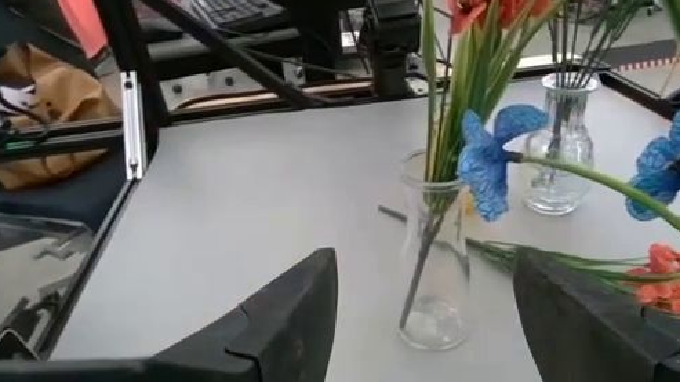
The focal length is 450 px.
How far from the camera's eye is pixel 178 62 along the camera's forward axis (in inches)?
34.80

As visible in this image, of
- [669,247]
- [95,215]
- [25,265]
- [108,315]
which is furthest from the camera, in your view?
[25,265]

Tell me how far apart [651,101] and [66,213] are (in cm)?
126.0

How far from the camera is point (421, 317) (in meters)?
0.334

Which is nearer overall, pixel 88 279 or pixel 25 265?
pixel 88 279

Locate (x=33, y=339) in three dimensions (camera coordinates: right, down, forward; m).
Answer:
(-0.227, 0.111, 0.355)

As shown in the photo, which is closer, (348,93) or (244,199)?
(244,199)

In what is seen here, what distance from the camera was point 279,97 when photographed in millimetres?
692

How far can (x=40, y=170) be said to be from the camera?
47.48 inches

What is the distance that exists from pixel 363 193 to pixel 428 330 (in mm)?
206

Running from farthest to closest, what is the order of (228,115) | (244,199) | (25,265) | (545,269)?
(25,265), (228,115), (244,199), (545,269)

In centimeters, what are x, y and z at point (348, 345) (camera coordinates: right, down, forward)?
(0.7, 11.7, 33.8)

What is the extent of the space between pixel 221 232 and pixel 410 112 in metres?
0.343

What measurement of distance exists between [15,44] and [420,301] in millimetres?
1468

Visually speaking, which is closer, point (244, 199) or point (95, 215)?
point (244, 199)

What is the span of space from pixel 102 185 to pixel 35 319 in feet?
3.026

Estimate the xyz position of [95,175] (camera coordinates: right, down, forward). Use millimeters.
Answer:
(-646, -40, 1255)

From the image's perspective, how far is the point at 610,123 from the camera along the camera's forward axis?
593 mm

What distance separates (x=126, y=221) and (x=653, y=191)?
0.509 metres

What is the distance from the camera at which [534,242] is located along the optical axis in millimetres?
408

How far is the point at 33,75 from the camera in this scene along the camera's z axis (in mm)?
1366

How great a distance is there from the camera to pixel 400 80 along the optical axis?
683 millimetres

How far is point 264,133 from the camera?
2.174 ft
